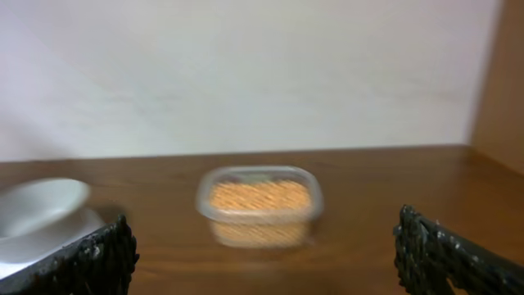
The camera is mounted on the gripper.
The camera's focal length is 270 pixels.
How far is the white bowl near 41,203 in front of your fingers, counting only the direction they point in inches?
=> 8.7 inches
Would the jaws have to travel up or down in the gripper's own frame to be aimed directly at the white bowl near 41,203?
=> down
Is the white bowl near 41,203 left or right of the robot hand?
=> left
